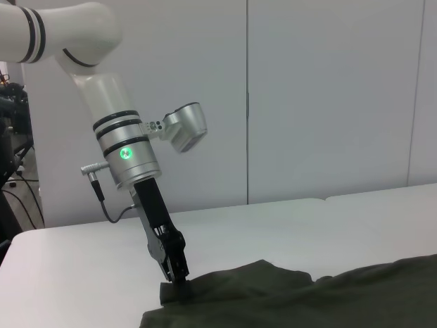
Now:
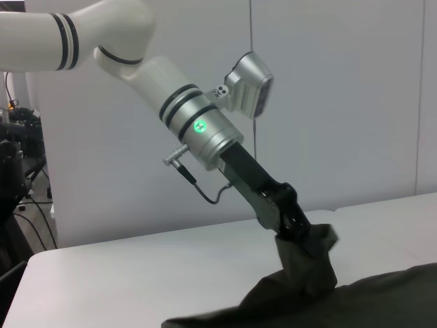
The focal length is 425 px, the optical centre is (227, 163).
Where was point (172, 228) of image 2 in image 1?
hidden
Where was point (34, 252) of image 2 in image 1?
[22, 229]
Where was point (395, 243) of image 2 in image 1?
[384, 235]
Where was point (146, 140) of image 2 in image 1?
hidden
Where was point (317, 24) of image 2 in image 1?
[315, 8]
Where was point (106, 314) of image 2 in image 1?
[88, 297]
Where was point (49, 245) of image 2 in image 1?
[38, 222]
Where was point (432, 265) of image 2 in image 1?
[419, 258]
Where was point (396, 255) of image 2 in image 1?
[384, 247]
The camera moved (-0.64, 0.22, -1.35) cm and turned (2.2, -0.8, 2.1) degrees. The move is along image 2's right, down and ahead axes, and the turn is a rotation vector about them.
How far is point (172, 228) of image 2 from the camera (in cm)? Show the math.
In image 1: hidden, so can't triangulate
Depth by eye ≈ 87.1 cm
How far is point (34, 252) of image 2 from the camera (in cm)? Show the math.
In image 1: (22, 229)
Lens distortion: small
Corrected for the turn = (22, 229) rotated by (-2.2, 0.8, -2.1) degrees = (31, 253)
Disparity in x = 31 − 34 = -3 px, too small to triangulate
Depth by eye ≈ 204.7 cm
